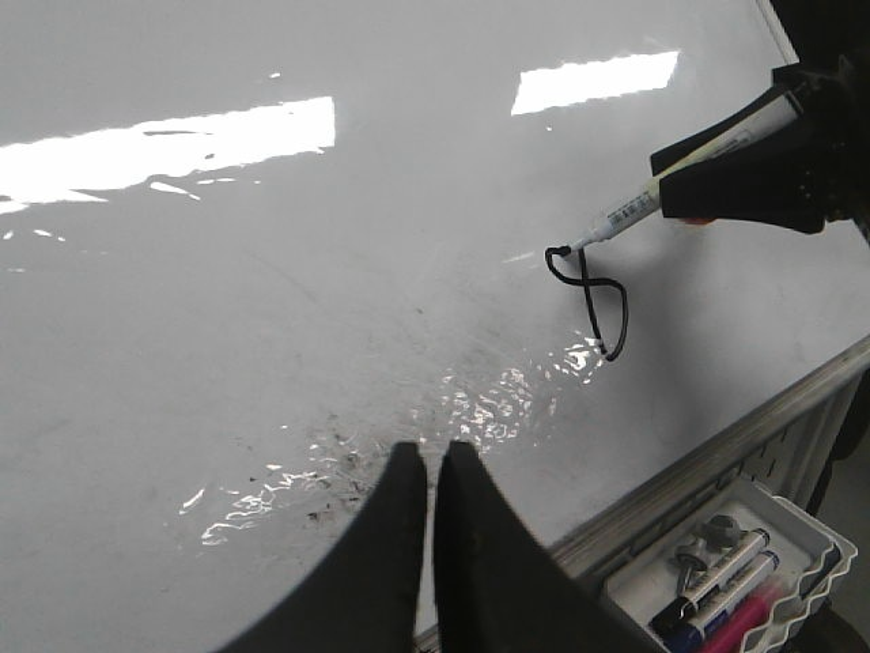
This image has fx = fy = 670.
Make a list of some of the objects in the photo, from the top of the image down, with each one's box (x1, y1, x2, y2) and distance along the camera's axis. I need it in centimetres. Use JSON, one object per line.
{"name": "white plastic basket", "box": [602, 478, 858, 653], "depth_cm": 54.5}
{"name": "black marker", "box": [650, 528, 769, 638], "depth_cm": 53.1}
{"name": "blue marker", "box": [665, 551, 779, 653], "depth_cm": 46.5}
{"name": "pink marker", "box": [699, 578, 786, 653], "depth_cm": 47.9}

